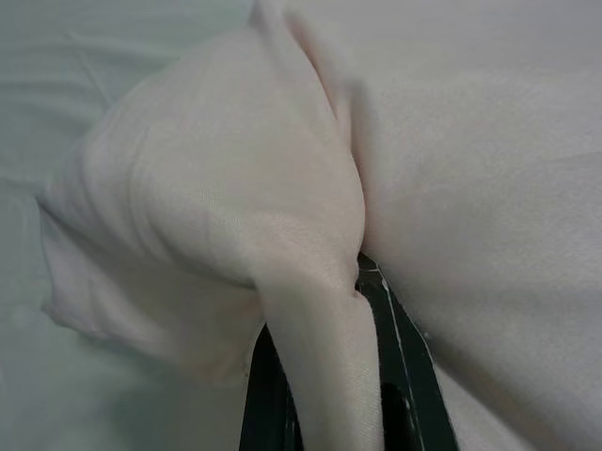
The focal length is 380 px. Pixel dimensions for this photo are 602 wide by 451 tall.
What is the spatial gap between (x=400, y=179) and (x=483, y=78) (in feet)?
0.132

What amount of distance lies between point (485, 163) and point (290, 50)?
0.238 feet

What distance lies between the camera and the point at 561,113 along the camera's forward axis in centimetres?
9.5

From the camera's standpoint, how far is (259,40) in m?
0.133

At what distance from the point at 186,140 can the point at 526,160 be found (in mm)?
82

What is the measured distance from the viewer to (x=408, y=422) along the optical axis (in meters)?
0.060

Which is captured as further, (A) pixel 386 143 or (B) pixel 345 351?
(A) pixel 386 143

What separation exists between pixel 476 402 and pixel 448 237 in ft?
0.110

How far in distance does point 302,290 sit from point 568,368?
48mm

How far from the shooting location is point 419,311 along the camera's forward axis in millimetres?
84

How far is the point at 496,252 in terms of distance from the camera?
7.8 centimetres

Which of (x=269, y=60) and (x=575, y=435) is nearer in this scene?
(x=575, y=435)

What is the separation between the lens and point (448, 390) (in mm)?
76

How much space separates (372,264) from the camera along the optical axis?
8.4cm

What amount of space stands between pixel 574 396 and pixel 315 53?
0.112m

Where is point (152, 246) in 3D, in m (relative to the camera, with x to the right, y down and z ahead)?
(-0.036, 0.005, 0.091)

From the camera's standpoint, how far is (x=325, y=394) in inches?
2.37

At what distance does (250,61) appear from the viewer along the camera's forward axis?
0.126m

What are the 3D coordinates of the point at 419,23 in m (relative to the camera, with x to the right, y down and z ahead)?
(0.039, -0.068, 0.128)

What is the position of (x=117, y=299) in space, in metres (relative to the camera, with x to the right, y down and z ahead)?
(-0.067, 0.027, 0.138)
